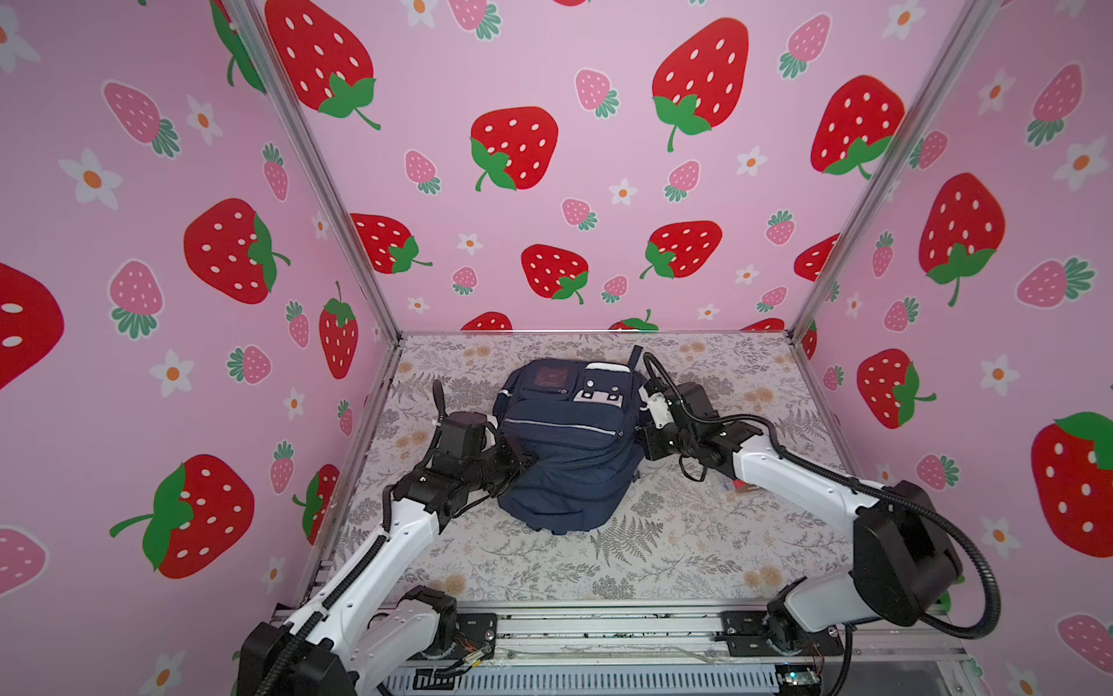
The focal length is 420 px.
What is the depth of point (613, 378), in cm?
104.3
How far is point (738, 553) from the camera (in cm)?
85.2
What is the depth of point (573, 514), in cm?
82.0
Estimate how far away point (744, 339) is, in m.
1.241
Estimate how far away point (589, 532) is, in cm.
86.4
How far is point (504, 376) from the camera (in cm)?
115.2
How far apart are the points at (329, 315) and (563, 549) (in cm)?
73.1
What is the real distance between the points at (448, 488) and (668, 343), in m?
0.828
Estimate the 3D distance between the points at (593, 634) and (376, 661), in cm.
39.8
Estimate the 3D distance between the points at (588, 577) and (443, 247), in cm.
83.8
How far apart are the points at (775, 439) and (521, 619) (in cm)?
56.1
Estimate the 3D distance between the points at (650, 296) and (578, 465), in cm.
58.1
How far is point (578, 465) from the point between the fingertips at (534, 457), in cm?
8.6
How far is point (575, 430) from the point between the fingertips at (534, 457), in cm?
9.5
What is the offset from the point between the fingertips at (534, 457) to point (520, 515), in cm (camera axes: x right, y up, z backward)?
-2.9, -11.8, -1.8
